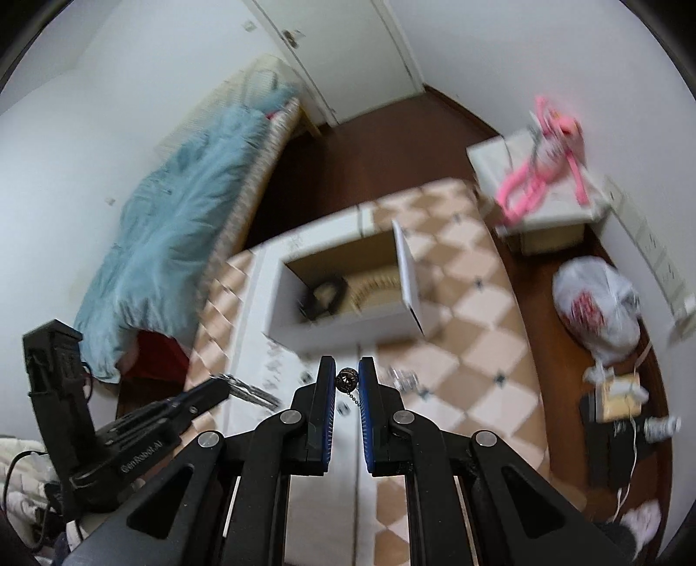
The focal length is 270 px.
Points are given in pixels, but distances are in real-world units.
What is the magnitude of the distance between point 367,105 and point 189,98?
65.29 inches

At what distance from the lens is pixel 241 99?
1.68 metres

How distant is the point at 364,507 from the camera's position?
222 millimetres

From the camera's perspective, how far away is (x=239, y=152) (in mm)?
910

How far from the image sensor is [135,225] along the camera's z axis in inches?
54.70

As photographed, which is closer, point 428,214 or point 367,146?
point 428,214

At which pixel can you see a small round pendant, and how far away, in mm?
[347, 379], 127 mm

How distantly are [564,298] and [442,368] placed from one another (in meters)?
0.52

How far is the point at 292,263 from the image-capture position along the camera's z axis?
0.39 m

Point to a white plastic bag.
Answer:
(600, 309)

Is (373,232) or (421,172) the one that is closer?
(373,232)

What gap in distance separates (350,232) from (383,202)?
84 mm

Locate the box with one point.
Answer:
(411, 279)

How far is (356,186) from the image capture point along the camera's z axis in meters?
1.38

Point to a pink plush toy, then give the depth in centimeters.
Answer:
[544, 174], 57.7 centimeters

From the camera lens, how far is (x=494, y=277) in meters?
0.30

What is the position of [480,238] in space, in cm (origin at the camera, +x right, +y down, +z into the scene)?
(18.7, -8.0, 33.4)

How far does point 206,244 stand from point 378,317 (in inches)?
23.77

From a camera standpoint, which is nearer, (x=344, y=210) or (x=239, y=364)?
(x=239, y=364)

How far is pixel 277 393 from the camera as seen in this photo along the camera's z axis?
35.1 centimetres

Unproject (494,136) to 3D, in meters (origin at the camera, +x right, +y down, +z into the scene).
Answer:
(0.774, -0.835, 1.058)
